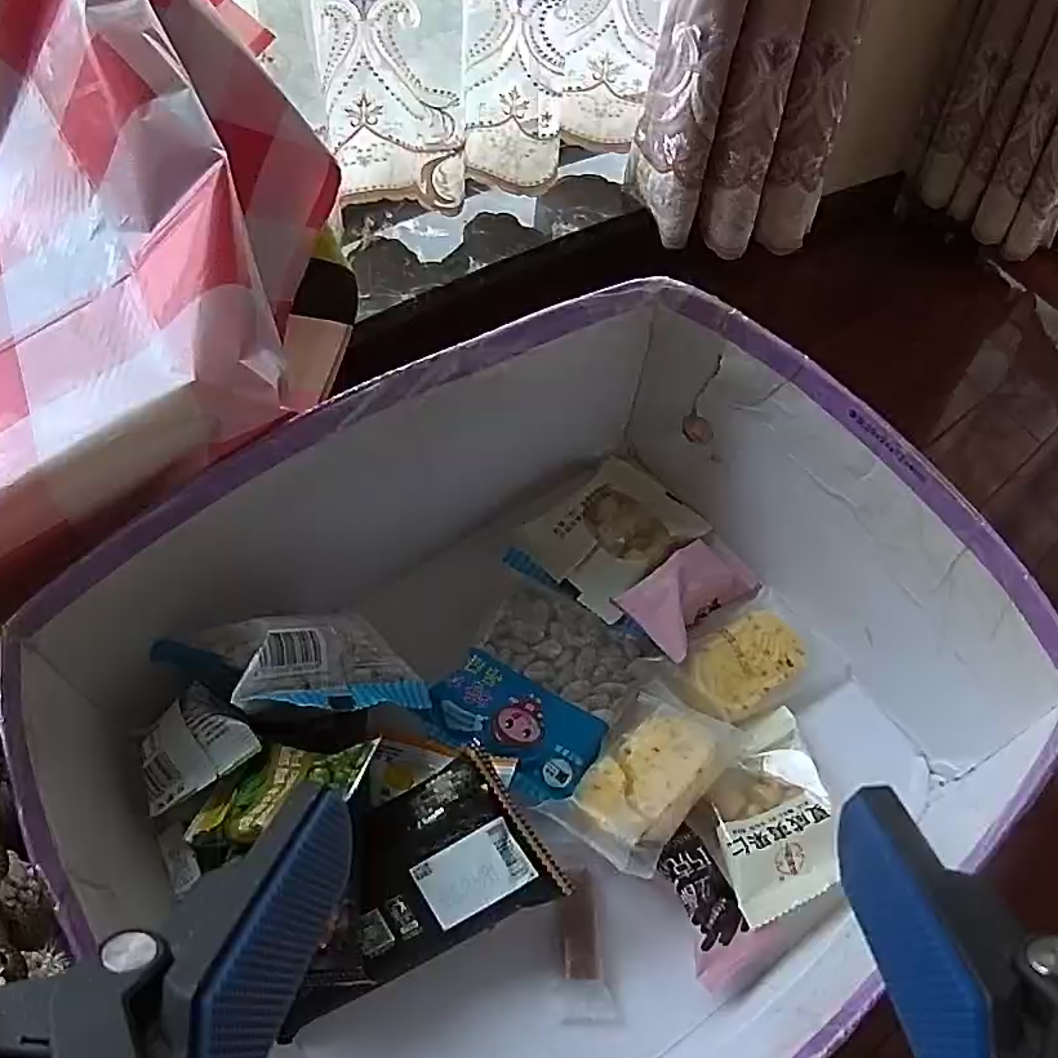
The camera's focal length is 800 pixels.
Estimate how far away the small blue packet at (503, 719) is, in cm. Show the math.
Actual span ≈ 6.7 cm
Opposite edges: (445, 678), (581, 774)
Span in the image = √((581 − 445)² + (774 − 678)²) = 166 px
Depth = focal length × actual span / span in the image = 800 × 6.7 / 166 = 32.3 cm
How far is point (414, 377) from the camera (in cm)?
28.0
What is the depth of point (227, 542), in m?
0.27
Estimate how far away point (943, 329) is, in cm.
138.5
